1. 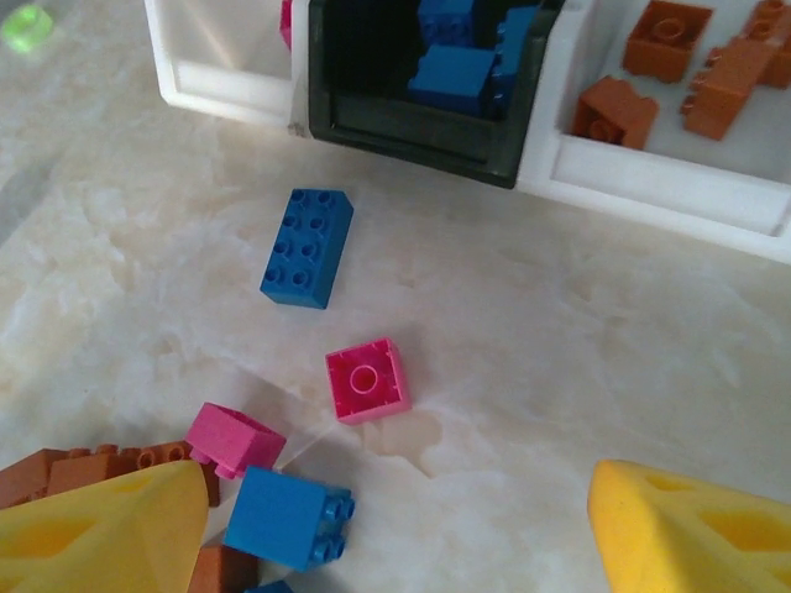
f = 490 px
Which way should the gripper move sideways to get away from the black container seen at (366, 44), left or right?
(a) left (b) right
b
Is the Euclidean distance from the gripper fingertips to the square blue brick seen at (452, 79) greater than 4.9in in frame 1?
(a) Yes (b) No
a
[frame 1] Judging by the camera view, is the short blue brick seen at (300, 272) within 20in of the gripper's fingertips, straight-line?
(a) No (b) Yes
b
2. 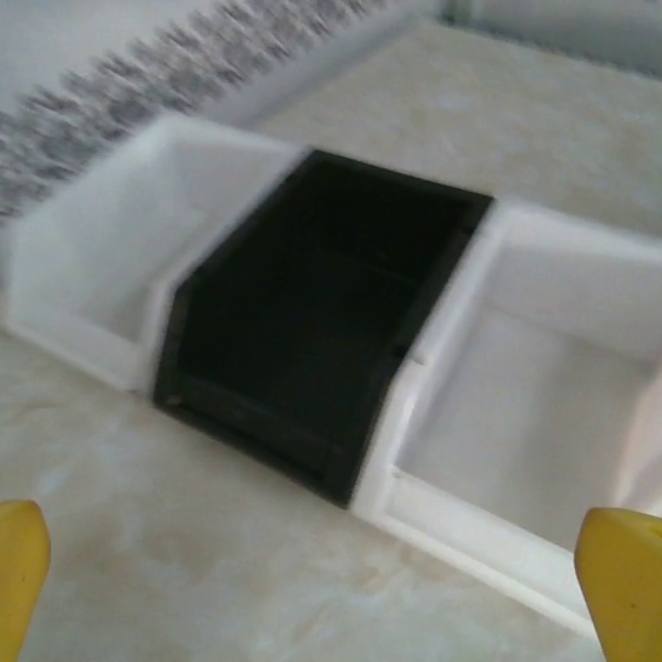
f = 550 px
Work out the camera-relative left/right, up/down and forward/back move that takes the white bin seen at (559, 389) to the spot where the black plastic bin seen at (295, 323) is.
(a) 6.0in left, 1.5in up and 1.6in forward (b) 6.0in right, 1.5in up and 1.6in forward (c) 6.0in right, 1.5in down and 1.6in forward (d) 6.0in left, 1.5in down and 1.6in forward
a
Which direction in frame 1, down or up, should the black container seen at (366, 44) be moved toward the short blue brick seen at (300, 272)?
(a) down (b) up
a
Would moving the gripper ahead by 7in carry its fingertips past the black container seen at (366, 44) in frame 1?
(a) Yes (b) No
b
